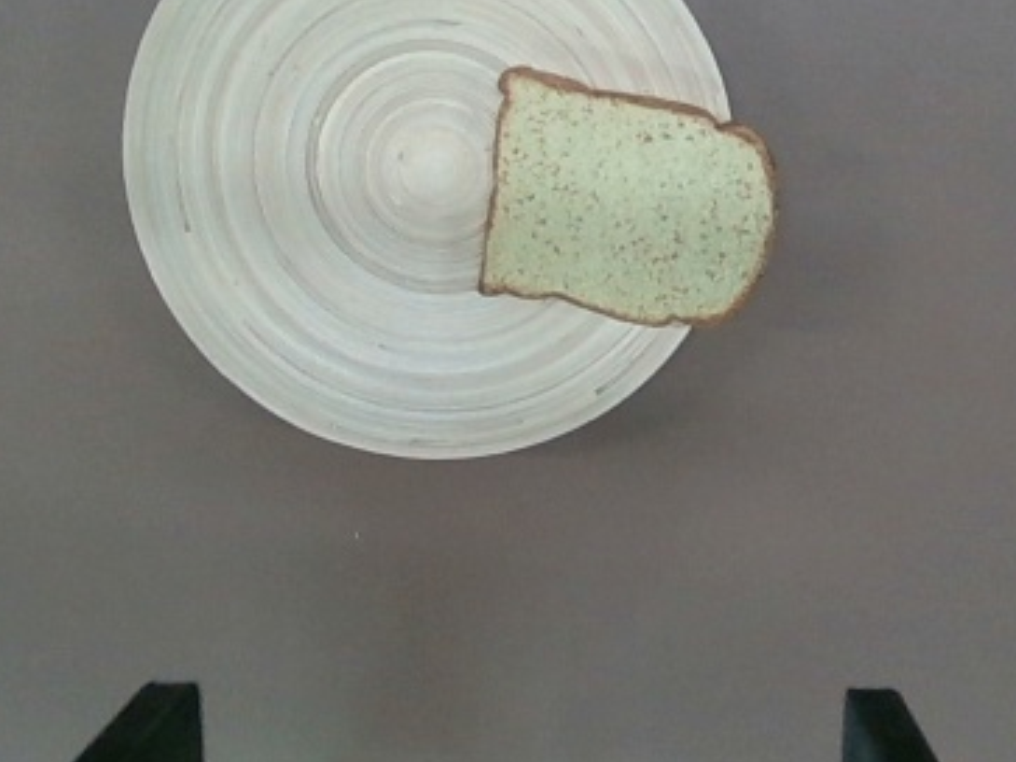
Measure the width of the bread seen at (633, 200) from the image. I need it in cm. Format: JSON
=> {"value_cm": 14.1}
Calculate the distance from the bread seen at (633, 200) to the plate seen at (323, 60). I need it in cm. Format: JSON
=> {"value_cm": 16.9}
